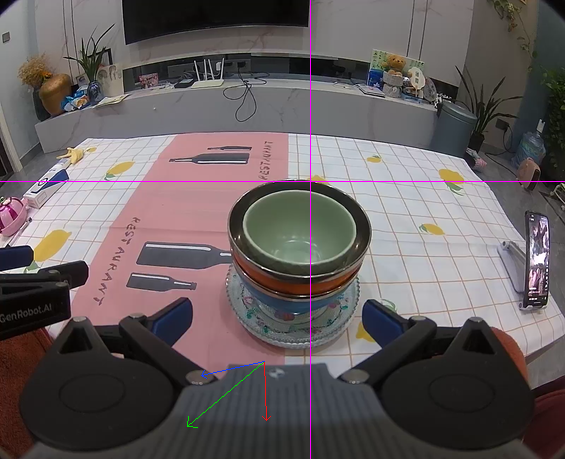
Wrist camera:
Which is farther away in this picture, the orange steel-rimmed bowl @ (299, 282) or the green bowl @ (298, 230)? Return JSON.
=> {"value": "green bowl"}
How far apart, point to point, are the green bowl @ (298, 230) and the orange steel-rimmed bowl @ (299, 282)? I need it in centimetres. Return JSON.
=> {"value_cm": 7.7}
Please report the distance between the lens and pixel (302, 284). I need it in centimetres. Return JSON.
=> {"value_cm": 18.7}
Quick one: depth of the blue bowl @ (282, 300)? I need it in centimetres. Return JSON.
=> {"value_cm": 20.3}
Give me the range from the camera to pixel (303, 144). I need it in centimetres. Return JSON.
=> {"value_cm": 57.1}
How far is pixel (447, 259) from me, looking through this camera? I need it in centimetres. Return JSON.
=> {"value_cm": 34.5}
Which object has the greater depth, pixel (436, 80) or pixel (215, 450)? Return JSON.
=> {"value": "pixel (436, 80)"}
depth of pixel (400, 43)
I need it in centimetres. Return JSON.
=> {"value_cm": 123.4}
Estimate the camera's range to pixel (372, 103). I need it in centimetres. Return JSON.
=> {"value_cm": 135.0}
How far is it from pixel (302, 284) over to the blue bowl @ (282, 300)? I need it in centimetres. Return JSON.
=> {"value_cm": 2.6}
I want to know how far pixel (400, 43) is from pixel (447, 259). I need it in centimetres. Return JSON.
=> {"value_cm": 164.9}
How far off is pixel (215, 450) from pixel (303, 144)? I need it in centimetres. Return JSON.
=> {"value_cm": 59.5}
